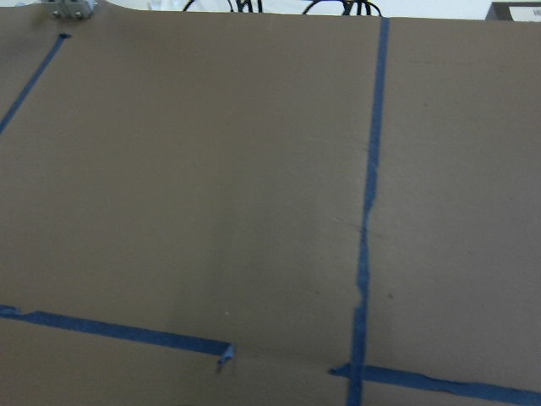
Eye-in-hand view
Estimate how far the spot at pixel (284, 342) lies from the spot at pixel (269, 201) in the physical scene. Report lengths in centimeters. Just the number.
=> 12.1
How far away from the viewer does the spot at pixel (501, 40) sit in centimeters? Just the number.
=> 43.2
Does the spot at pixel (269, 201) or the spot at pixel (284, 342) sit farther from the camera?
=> spot at pixel (269, 201)
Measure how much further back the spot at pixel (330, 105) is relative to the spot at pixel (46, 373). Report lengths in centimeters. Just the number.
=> 11.4
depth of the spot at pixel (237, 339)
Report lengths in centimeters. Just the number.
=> 29.1
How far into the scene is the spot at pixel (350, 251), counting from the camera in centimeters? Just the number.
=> 32.0
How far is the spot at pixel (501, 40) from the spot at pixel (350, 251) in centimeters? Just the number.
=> 31.2
